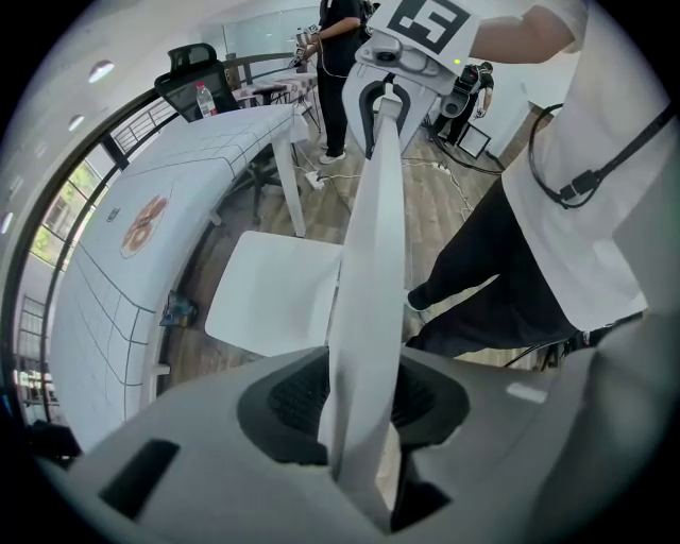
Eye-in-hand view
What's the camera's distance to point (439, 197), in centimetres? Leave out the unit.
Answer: 135.9
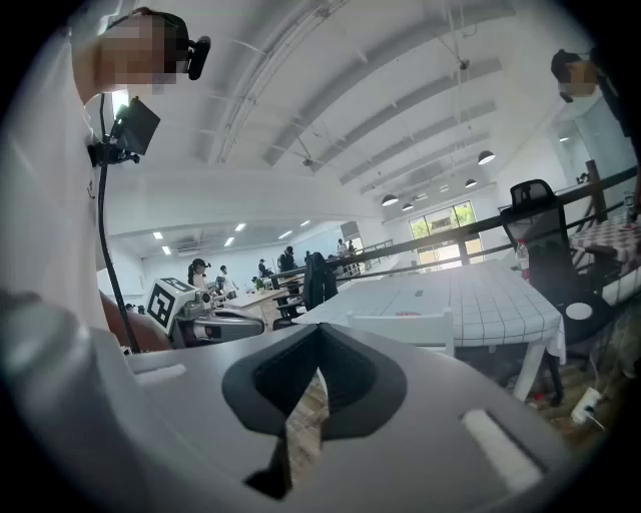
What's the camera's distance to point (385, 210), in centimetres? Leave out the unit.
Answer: 569.6
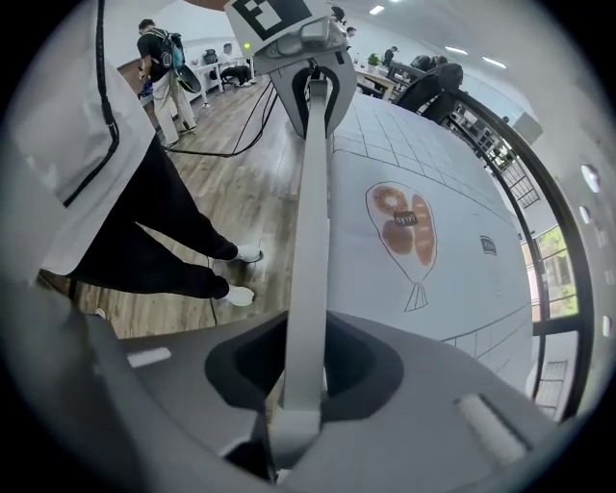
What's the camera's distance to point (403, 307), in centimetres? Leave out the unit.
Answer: 14.7
